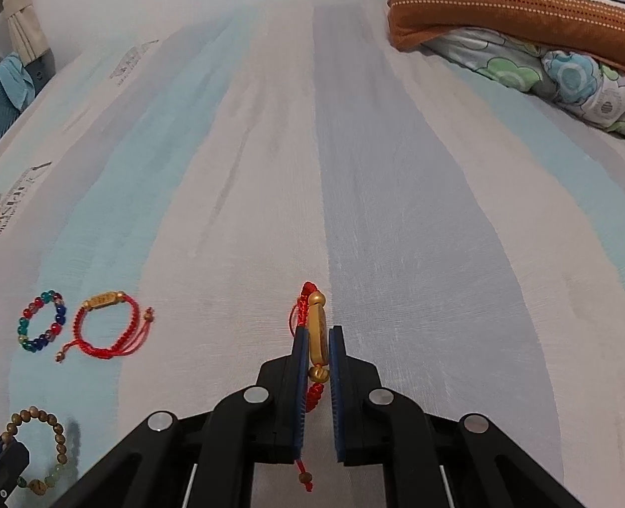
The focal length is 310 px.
Taking point (119, 148) as the reference, point (416, 79) is farther away by 10.1 centimetres.
Point (526, 136) is at a depth of 35.1 centimetres.
In this image, the depth of point (215, 53) is roughly 57.6 centimetres.
Taking depth into account, point (526, 136) and point (184, 277) are 47.4 centimetres apart.
In the comparison between point (260, 60) and point (184, 277), the closer to the camera is point (184, 277).
